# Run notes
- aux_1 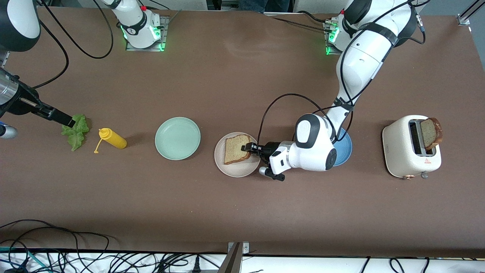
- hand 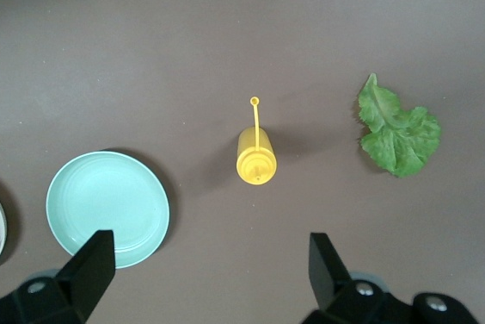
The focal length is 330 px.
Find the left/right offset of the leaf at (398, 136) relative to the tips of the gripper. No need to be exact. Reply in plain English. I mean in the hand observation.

For the fingers to line up with the leaf at (398, 136), the hand should shift 11 inches right.

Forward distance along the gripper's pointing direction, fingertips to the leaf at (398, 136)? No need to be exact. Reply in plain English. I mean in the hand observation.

The leaf at (398, 136) lies ahead of the gripper tips, along the gripper axis, by 14 inches.

